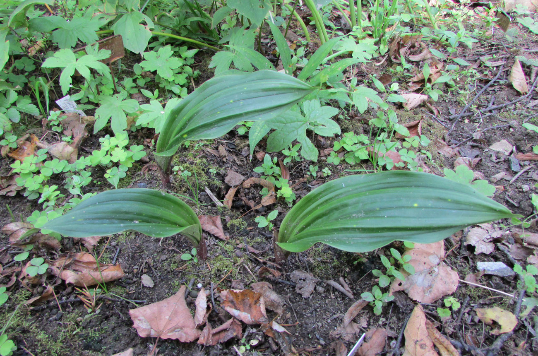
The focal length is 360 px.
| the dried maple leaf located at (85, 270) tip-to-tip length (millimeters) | 73 |
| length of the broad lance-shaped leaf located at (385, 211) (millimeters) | 187 |
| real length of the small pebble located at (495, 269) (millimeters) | 39 |
